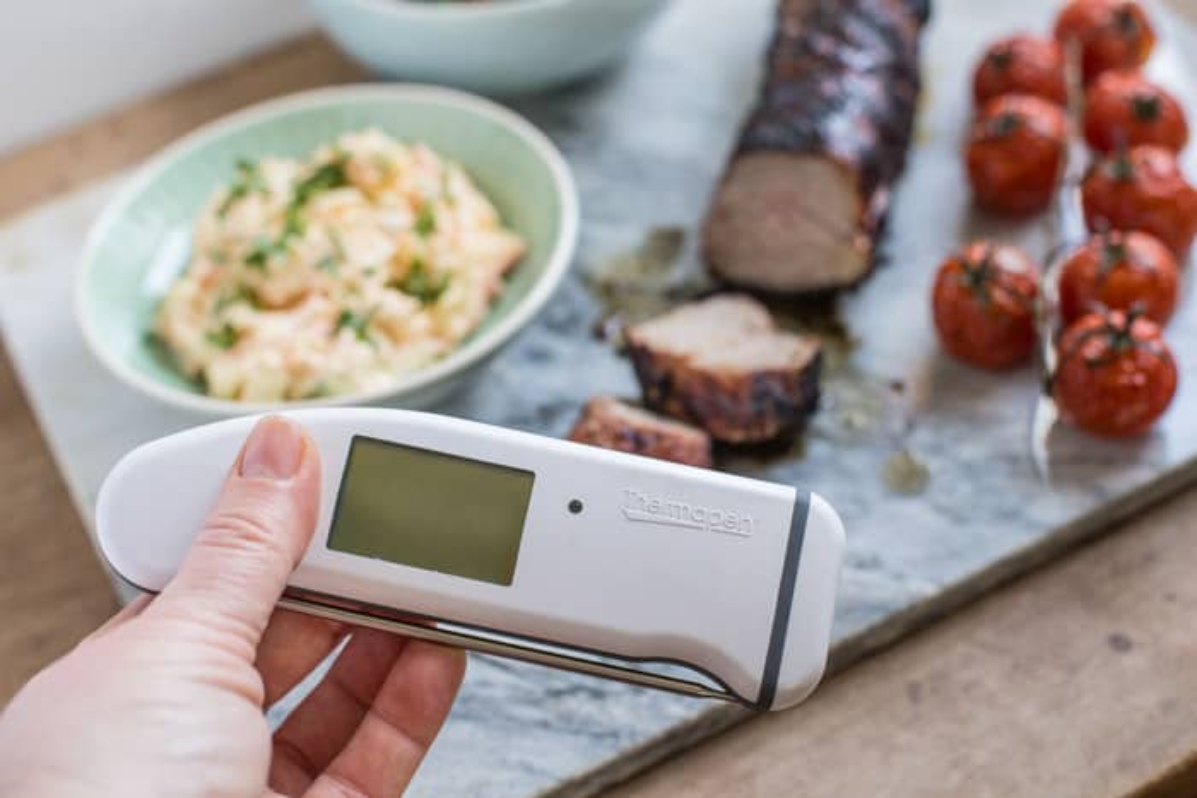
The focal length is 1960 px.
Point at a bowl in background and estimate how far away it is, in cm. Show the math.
Position in the image: (294, 130)
Endpoints: (79, 274), (571, 178)
Apparent size = sqrt((571 - 79)^2 + (274 - 178)^2) = 501 px
True size: about 15.7 cm
Depth = focal length * true size / apparent size = 1960 * 15.7 / 501 = 61.4 cm
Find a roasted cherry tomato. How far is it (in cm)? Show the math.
Position in the image: (987, 305)
Endpoints: (985, 241), (989, 368)
Apparent size = sqrt((989 - 985)^2 + (368 - 241)^2) = 127 px
True size: about 3.6 cm
Depth = focal length * true size / apparent size = 1960 * 3.6 / 127 = 55.6 cm
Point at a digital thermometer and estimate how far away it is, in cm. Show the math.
Position in the image: (522, 547)
Endpoints: (106, 481), (830, 598)
Apparent size = sqrt((830 - 106)^2 + (598 - 481)^2) = 733 px
True size: about 16.6 cm
Depth = focal length * true size / apparent size = 1960 * 16.6 / 733 = 44.4 cm
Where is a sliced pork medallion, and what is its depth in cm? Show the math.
Position in the image: (727, 369)
Endpoints: (626, 339), (818, 395)
Apparent size = sqrt((818 - 626)^2 + (395 - 339)^2) = 200 px
True size: about 5.7 cm
Depth = focal length * true size / apparent size = 1960 * 5.7 / 200 = 55.9 cm
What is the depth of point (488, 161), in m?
0.628
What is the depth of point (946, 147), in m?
0.651
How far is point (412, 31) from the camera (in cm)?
65.3
